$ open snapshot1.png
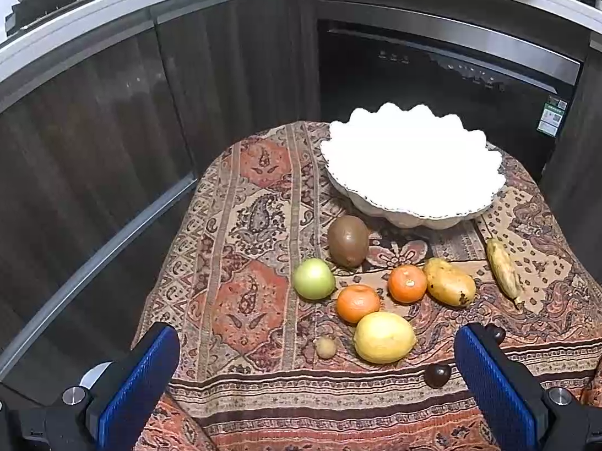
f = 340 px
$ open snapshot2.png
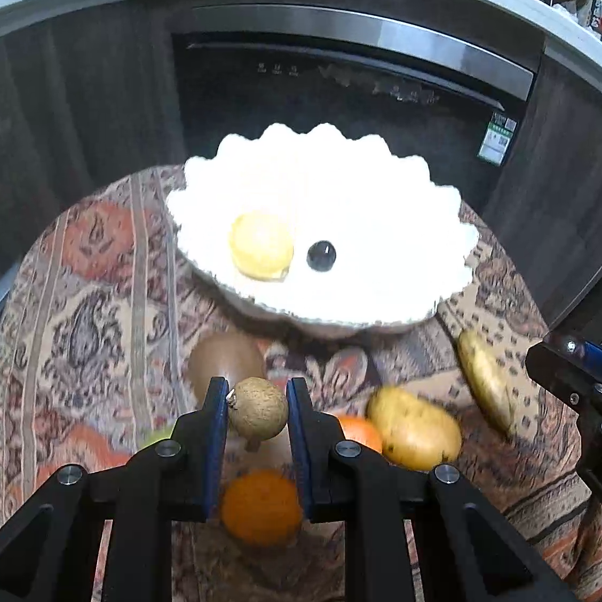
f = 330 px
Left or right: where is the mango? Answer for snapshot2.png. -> right
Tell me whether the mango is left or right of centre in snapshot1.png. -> right
